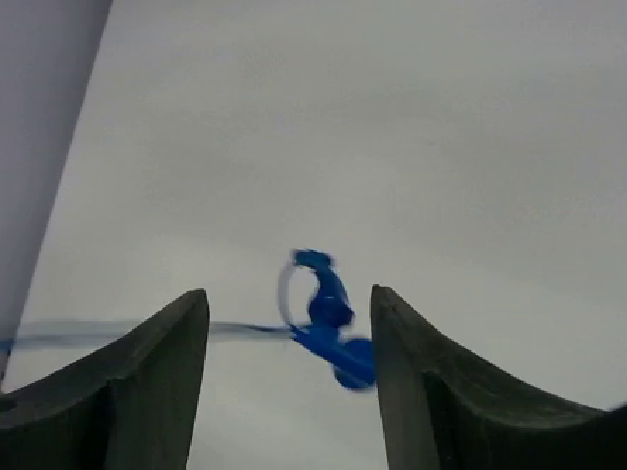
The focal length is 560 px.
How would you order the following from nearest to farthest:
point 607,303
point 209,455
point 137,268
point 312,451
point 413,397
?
point 413,397, point 607,303, point 312,451, point 209,455, point 137,268

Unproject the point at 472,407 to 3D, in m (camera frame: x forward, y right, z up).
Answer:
(0.069, 0.020, -0.021)

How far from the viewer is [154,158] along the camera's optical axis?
57.1 centimetres

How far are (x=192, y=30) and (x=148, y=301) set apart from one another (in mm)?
284

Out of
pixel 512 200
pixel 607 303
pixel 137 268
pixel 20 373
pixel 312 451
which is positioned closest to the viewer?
pixel 607 303

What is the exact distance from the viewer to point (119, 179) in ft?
1.985

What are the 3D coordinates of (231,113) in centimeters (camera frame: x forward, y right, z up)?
(50.5, -7.4, 11.1)

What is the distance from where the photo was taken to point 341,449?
14.19 inches

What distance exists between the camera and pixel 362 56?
42.0 cm

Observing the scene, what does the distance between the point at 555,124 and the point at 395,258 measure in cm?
12.5

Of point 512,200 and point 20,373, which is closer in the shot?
point 512,200

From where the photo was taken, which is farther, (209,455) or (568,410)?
(209,455)

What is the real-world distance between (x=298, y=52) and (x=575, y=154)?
0.250m

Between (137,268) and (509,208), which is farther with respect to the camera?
(137,268)

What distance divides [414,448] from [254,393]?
1.142 feet

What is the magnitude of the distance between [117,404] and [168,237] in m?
0.464

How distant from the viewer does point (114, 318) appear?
1.822 ft

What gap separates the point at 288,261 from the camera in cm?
42.4

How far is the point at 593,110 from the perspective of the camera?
12.02 inches

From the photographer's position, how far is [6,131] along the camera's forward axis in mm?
698

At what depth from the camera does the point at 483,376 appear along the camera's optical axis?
0.281 ft

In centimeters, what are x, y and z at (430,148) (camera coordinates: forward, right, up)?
(36.6, 7.7, 5.7)

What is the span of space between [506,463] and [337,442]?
1.103 ft
